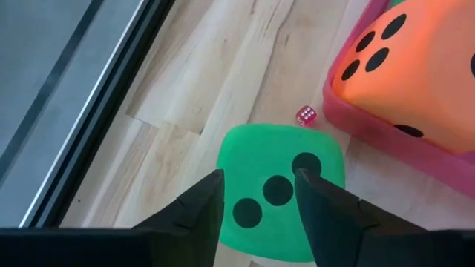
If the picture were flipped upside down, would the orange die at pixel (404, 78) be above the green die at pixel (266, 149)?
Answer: no
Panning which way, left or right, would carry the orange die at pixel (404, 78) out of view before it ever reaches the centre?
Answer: left
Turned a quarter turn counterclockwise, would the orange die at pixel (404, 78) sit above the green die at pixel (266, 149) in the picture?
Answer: yes
